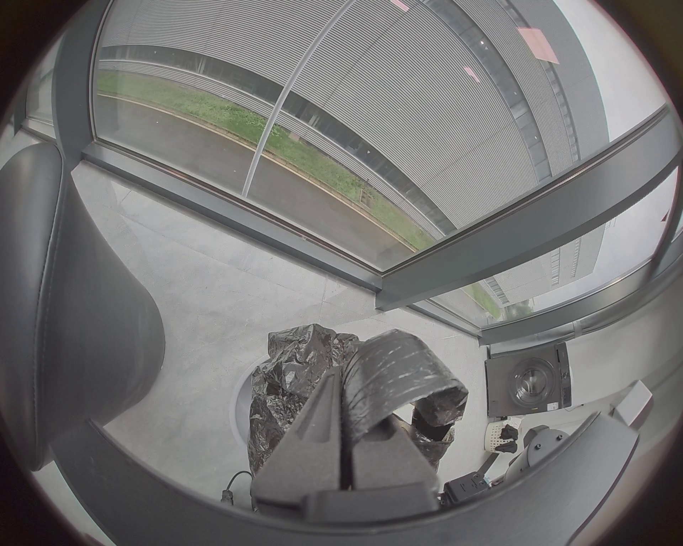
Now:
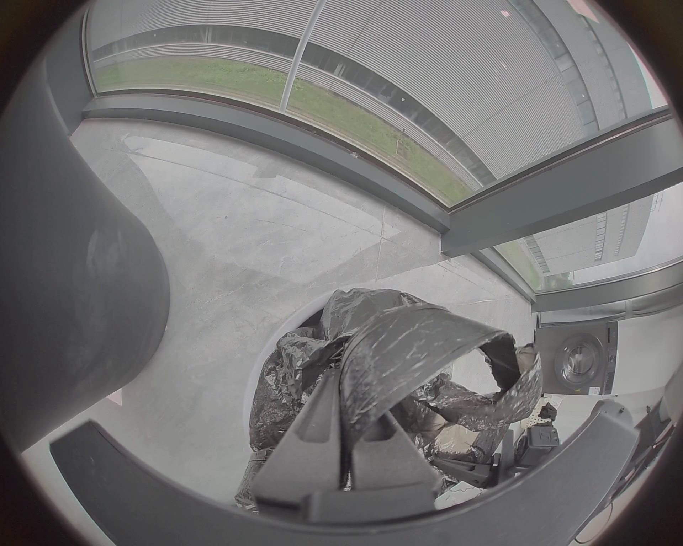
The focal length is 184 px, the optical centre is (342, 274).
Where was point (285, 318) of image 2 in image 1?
[248, 363]
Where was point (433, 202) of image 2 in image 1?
[367, 269]
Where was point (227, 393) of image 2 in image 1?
[205, 417]
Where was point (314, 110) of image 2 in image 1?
[275, 203]
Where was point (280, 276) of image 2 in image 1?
[245, 333]
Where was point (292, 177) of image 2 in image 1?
[256, 256]
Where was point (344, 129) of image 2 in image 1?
[296, 218]
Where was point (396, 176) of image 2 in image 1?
[336, 251]
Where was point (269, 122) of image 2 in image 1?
[240, 210]
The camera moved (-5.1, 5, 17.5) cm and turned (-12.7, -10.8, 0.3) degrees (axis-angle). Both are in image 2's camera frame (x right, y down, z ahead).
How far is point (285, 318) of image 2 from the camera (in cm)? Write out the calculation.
In image 1: (248, 363)
Lens distortion: too large to triangulate
Depth by eye ≈ 35.2 cm
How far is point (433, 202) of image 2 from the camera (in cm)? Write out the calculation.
In image 1: (367, 269)
Lens distortion: too large to triangulate
Depth by eye ≈ 55.9 cm
